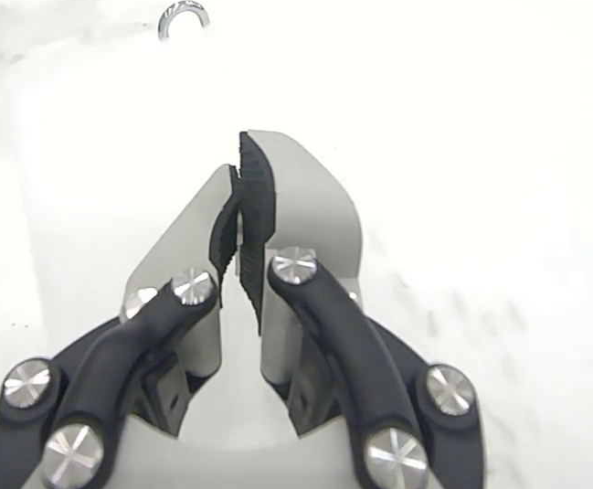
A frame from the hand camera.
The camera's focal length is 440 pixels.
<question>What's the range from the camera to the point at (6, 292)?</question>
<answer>0.223 m from the camera.</answer>
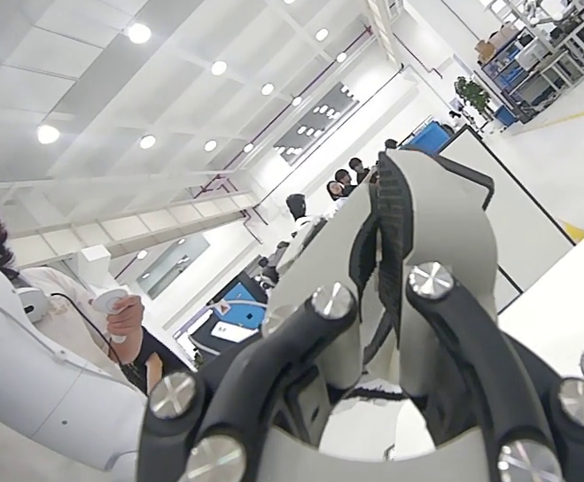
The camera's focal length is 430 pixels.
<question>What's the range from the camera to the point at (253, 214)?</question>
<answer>6.514 m from the camera.</answer>
